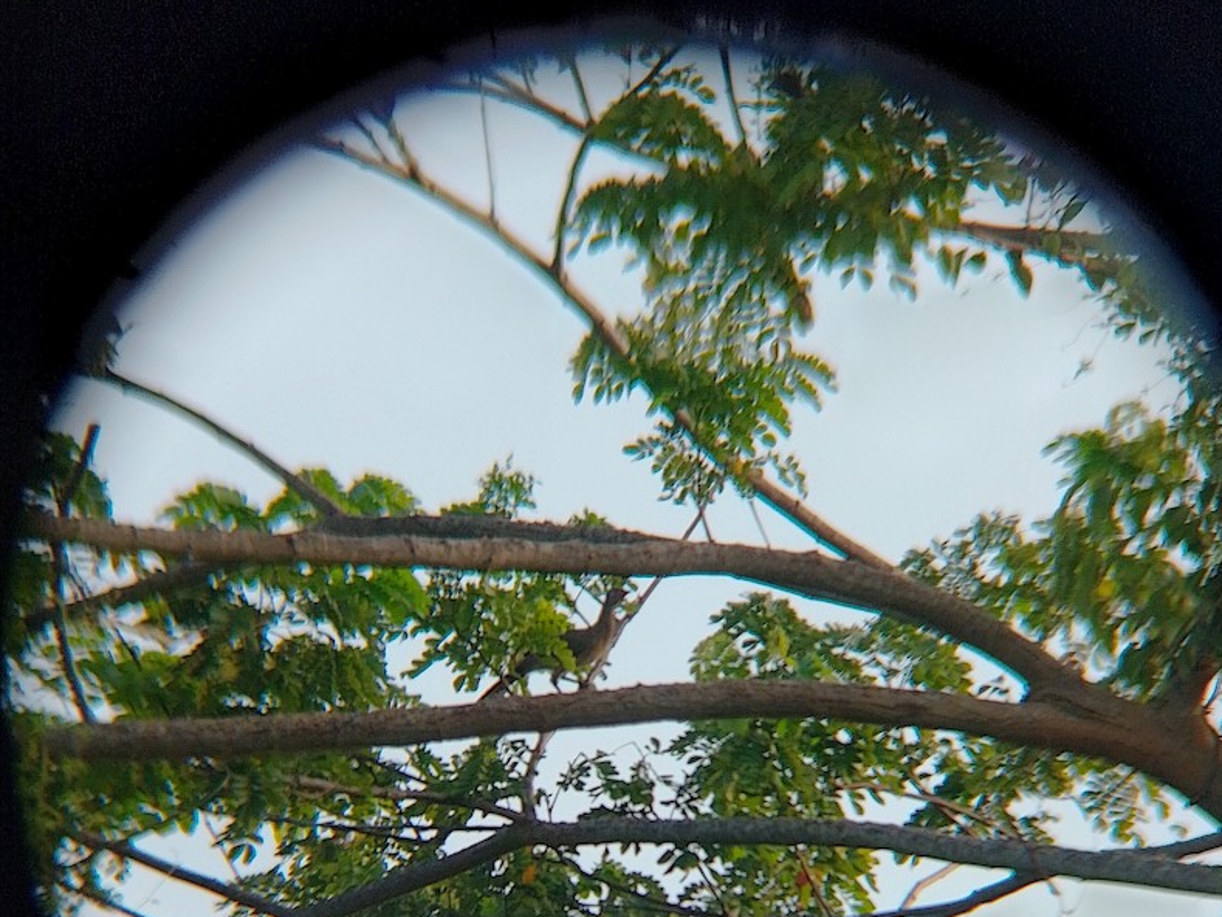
Depth reading at the thin twig at x=226, y=439, in centimeters? Just the number.

234

Depth reading at the thick tree branch at x=697, y=835, in centimeters? Just the number.

227

Depth reading at the curved branch at x=741, y=697, in centimeters? Just the number.

211

Judging by the image, how wide do you think the thin twig at x=226, y=439 is, in centimeters? Just the number.

2

What's the length of the vector from the curved branch at x=741, y=697 to the thick tree branch at x=697, y=835, in centimeters? Just the number.

27

